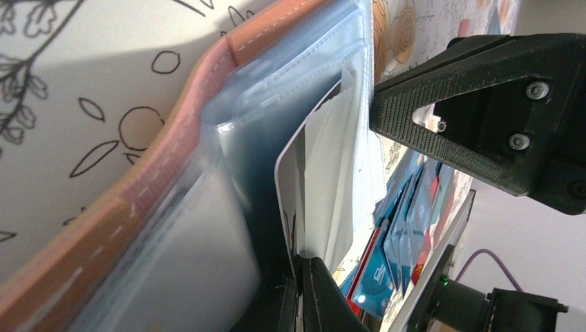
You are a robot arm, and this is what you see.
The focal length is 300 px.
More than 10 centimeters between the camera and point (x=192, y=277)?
Nope.
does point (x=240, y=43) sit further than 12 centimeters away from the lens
Nope.
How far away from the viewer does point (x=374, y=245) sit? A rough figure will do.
18 centimeters.
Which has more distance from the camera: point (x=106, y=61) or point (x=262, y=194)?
Point (x=262, y=194).
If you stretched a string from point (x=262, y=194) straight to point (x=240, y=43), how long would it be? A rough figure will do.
4 centimeters.
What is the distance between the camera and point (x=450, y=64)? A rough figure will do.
12 centimeters.
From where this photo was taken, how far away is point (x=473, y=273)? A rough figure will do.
71 centimeters.
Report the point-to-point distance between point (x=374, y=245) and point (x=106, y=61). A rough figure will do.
17 centimeters.
